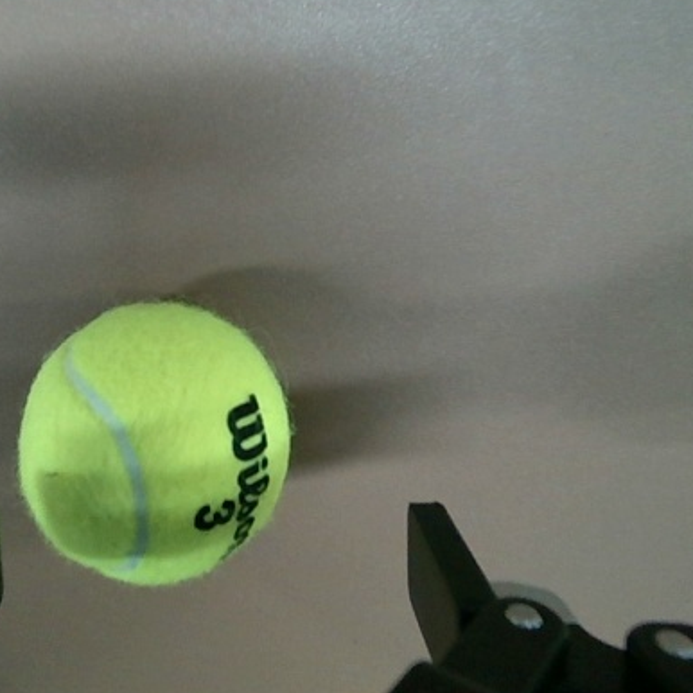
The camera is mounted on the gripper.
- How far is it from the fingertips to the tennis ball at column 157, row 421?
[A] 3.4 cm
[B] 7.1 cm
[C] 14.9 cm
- A
